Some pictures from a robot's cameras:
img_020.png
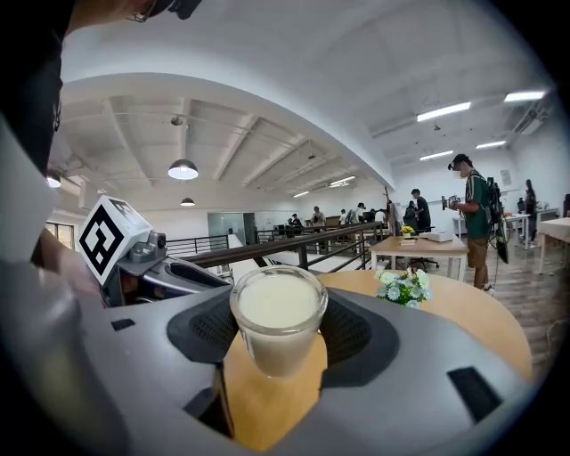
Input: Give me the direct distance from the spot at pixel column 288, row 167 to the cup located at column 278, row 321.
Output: 19.1 feet
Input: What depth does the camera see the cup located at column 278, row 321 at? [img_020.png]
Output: 0.2 feet
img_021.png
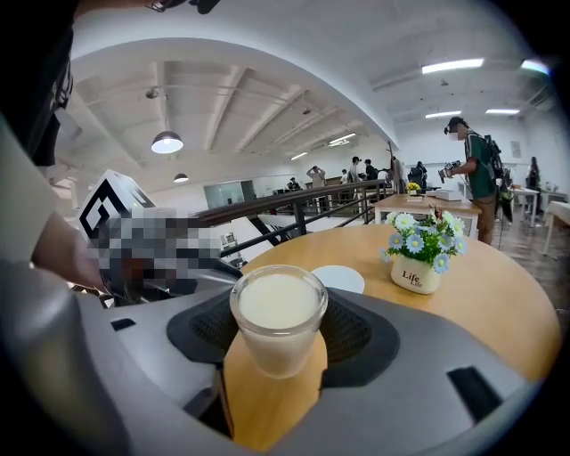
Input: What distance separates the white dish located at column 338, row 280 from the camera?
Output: 1.1 feet
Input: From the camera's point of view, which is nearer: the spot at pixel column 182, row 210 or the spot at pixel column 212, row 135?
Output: The spot at pixel column 212, row 135
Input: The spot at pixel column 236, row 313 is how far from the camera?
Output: 0.2 feet
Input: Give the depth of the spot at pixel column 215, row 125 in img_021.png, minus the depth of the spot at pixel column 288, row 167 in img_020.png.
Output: -6.3 feet
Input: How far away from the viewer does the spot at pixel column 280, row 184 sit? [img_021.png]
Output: 20.8 feet
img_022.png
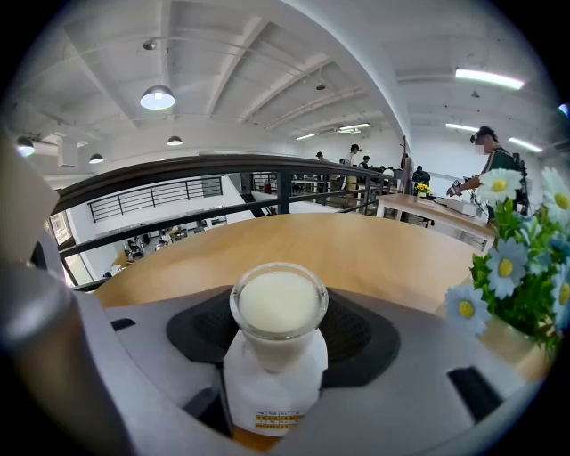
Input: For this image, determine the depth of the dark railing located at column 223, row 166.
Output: 1.6 feet
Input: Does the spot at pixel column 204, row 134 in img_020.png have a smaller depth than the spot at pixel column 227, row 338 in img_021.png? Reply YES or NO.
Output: NO
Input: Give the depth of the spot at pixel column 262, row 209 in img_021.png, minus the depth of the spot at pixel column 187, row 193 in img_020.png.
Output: -14.8 feet
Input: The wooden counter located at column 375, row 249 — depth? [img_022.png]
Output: 0.8 feet
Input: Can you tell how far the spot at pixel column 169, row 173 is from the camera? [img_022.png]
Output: 1.2 feet
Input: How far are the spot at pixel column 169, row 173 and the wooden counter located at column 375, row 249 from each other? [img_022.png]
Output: 2.2 feet
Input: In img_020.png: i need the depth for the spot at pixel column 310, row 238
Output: 3.6 feet
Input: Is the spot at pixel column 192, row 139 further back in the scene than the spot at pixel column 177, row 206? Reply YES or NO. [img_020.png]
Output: NO
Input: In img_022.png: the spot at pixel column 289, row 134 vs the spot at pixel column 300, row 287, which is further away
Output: The spot at pixel column 289, row 134
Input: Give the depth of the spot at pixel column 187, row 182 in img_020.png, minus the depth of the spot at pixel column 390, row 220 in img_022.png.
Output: 15.8 feet
